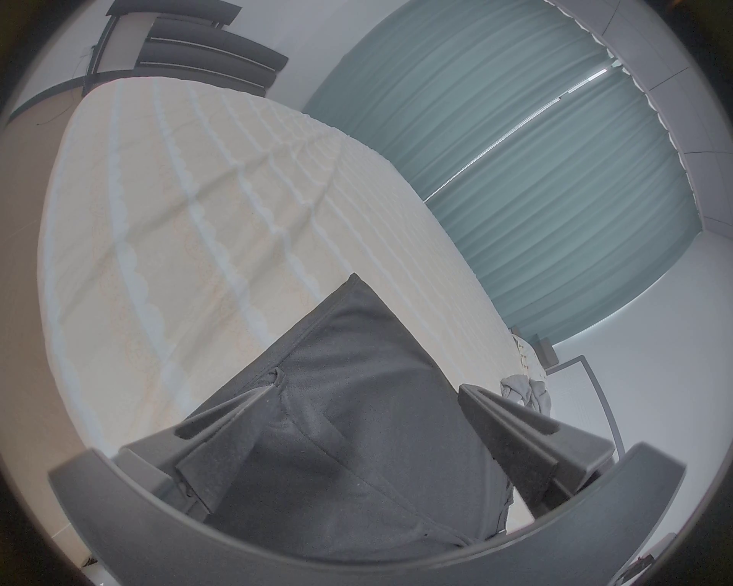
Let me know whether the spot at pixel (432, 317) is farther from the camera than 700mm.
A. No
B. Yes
A. No
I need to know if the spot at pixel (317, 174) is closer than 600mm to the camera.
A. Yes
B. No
A. Yes
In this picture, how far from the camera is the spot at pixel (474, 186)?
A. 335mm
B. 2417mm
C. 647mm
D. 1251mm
D. 1251mm
